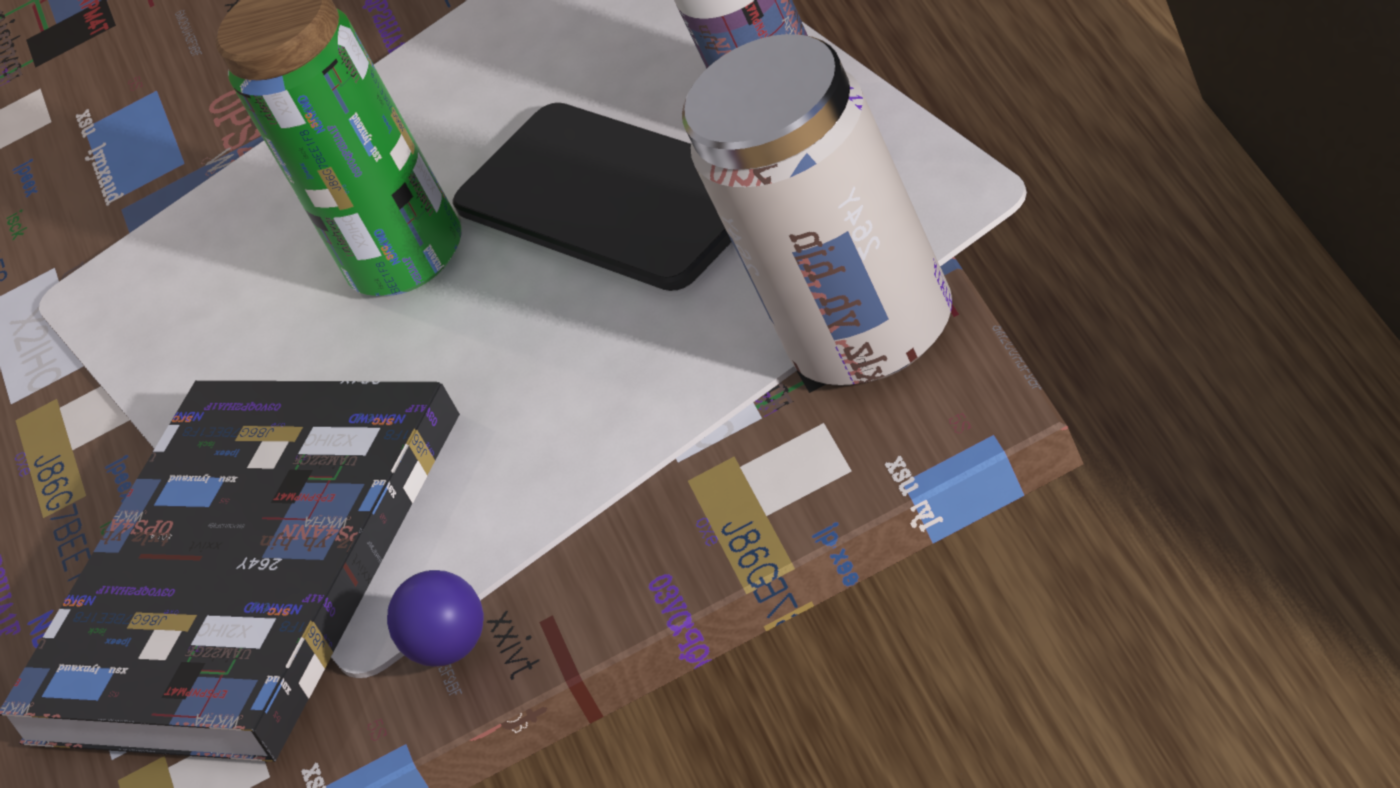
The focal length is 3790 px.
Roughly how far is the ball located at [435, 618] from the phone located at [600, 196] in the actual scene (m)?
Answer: 0.28
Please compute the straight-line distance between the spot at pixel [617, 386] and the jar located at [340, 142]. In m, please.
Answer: 0.17
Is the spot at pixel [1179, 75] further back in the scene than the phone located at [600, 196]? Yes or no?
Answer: Yes.
